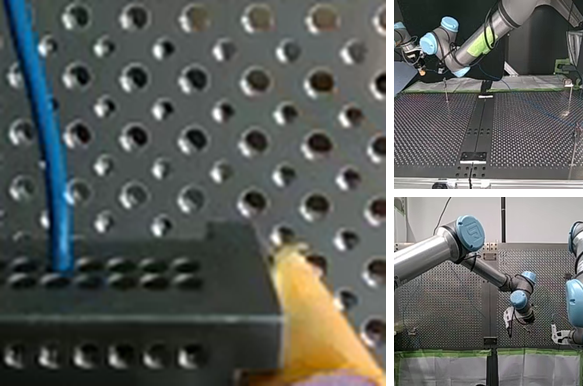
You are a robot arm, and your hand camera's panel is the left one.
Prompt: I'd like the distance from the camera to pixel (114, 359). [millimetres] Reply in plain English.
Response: Seen from the camera, pixel (114, 359) lies at a depth of 111mm.

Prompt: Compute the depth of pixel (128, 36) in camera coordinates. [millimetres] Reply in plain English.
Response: Pixel (128, 36) has a depth from the camera of 347mm.

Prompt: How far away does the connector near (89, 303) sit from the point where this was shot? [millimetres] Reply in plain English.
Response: The connector near (89, 303) has a depth from the camera of 111mm.

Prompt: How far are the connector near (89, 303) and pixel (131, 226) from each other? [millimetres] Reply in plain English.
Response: The distance separating the connector near (89, 303) and pixel (131, 226) is roughly 250mm.

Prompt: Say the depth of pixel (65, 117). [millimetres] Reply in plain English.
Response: The camera is separated from pixel (65, 117) by 356mm.

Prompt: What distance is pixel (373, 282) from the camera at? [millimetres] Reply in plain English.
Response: Pixel (373, 282) has a depth from the camera of 352mm.

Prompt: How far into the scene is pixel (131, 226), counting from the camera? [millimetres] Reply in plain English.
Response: Pixel (131, 226) lies at roughly 361mm from the camera.

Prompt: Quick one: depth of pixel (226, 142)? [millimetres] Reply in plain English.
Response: From where the picture was taken, pixel (226, 142) is about 349mm away.

